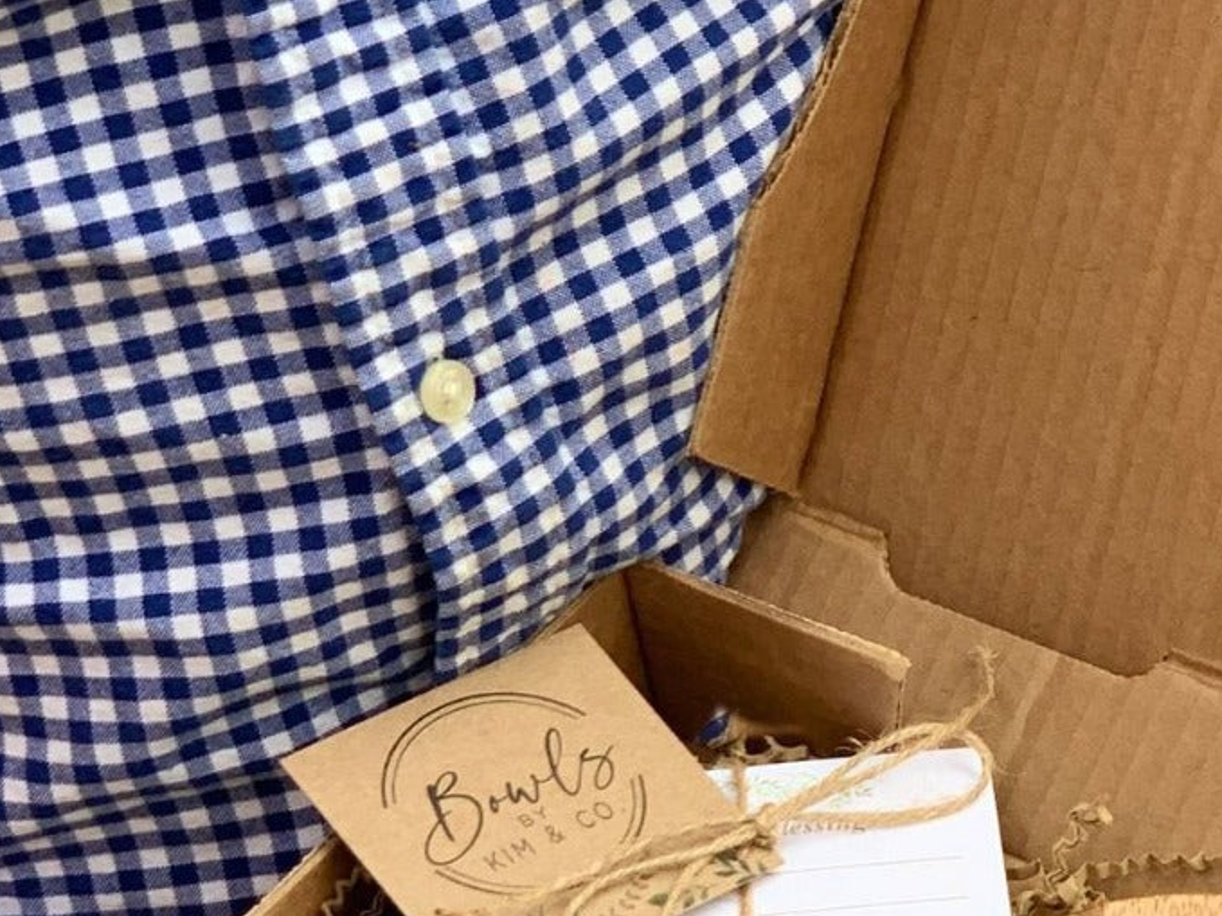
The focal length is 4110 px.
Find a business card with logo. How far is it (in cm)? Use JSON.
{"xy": [506, 792], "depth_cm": 77.9}
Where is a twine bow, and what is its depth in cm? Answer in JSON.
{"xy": [742, 846], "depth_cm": 78.1}
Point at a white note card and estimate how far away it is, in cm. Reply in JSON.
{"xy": [853, 879], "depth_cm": 78.1}
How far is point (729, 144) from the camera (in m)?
0.78
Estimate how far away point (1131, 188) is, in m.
0.79
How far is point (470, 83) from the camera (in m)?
0.74
